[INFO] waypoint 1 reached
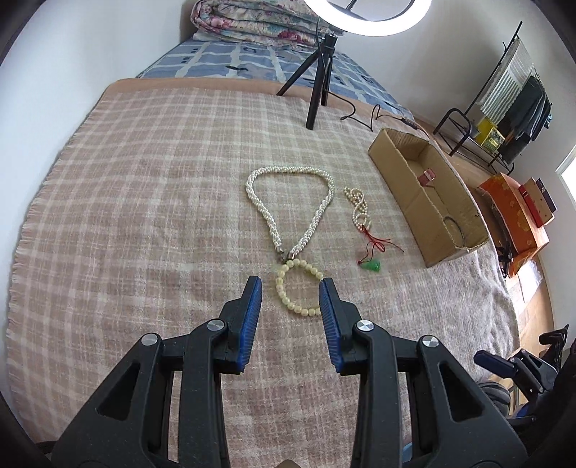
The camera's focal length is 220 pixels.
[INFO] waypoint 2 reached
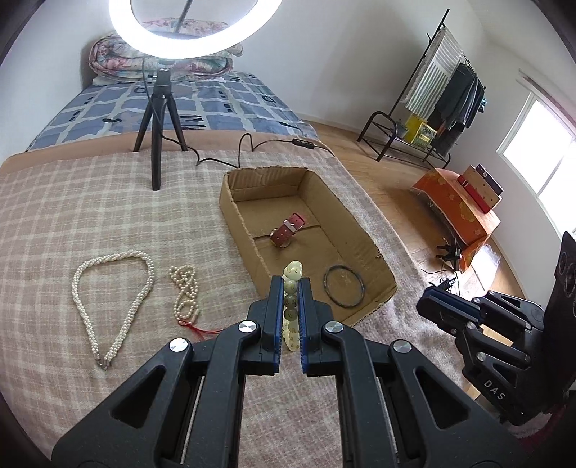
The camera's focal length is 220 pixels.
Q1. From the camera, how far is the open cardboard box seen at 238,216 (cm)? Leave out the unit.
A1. 26.4

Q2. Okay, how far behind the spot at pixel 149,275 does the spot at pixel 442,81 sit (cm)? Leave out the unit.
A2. 114.1

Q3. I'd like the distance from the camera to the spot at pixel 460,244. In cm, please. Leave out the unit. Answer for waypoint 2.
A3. 125.8

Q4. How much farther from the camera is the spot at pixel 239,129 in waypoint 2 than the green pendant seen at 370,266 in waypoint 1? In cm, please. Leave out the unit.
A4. 32.7

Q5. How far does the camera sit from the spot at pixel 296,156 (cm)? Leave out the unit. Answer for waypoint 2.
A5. 54.3

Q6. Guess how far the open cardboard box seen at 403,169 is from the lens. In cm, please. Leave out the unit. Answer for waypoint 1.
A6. 31.5

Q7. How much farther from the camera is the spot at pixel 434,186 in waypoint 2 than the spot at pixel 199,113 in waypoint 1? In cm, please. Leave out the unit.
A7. 105.9

